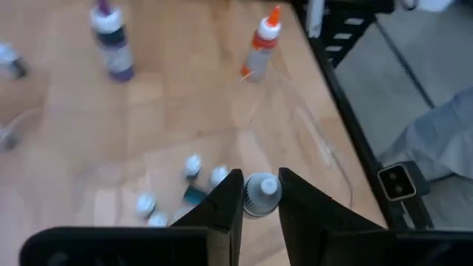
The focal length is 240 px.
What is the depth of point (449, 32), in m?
2.370
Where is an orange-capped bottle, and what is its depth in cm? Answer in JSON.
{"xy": [267, 34], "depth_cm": 32.4}
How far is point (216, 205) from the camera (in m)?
0.068
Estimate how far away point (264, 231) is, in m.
0.281
